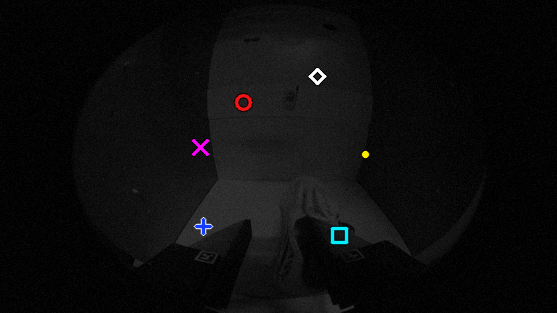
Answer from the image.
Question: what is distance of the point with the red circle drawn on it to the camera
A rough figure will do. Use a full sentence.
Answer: The point with the red circle drawn on it lies at roughly 24 centimeters from the camera.

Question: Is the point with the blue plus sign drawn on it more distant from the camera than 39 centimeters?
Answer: no

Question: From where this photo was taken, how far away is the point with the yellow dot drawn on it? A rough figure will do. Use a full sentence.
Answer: The distance from the camera to the point with the yellow dot drawn on it is 28 centimeters.

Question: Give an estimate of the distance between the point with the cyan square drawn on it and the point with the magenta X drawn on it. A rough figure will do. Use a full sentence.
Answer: The straight-line distance between the point with the cyan square drawn on it and the point with the magenta X drawn on it is 27 centimeters.

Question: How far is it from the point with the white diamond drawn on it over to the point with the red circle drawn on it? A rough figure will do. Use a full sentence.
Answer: As the crow flies, the point with the white diamond drawn on it to the point with the red circle drawn on it is 15 centimeters.

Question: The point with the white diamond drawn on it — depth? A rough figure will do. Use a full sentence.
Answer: The camera is separated from the point with the white diamond drawn on it by 22 centimeters.

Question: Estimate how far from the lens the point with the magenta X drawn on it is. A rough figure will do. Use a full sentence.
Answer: Seen from the camera, the point with the magenta X drawn on it lies at a depth of 24 centimeters.

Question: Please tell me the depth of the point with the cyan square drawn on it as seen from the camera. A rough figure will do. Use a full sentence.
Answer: The camera sees the point with the cyan square drawn on it at a depth of 10 centimeters.

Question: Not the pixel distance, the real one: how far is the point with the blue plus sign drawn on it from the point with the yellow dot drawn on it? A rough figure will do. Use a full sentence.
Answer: The point with the yellow dot drawn on it lies at a distance from the point with the blue plus sign drawn on it of about 34 centimeters.

